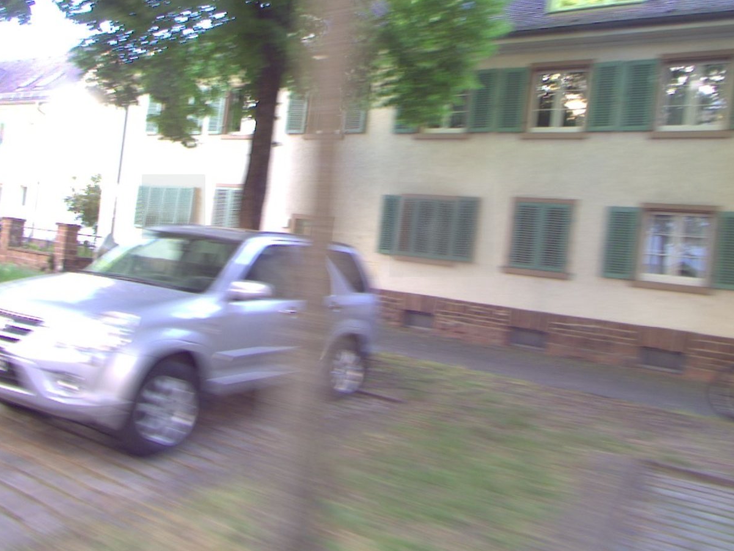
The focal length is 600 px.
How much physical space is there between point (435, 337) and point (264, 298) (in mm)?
8730

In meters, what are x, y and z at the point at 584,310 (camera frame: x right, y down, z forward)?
(4.36, 0.68, 12.30)

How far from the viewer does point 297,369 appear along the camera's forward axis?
5.58m

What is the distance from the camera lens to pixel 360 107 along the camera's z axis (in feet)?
6.95

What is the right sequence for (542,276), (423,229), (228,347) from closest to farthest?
(228,347)
(542,276)
(423,229)

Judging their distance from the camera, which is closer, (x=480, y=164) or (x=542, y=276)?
(x=542, y=276)

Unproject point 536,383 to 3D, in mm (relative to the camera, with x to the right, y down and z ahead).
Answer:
(2437, 1495, 8785)

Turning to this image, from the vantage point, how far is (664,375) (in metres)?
11.5

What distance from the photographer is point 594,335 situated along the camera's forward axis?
39.8 ft

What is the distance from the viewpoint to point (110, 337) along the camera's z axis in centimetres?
387

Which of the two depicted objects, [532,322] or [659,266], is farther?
[532,322]

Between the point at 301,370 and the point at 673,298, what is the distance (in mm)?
8708

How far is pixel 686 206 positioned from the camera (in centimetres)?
1153

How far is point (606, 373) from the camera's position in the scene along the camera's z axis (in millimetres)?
10626

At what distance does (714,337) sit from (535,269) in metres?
3.39

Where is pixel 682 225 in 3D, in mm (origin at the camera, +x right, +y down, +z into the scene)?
(5978, -897, 11722)

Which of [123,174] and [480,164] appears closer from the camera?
[480,164]

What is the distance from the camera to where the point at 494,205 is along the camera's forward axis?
43.6 feet

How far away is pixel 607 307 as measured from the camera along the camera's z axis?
476 inches

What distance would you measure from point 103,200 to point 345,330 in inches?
767

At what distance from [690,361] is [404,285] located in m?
5.88

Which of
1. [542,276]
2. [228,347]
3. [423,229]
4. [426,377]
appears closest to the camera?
[228,347]

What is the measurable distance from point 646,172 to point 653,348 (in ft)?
10.7
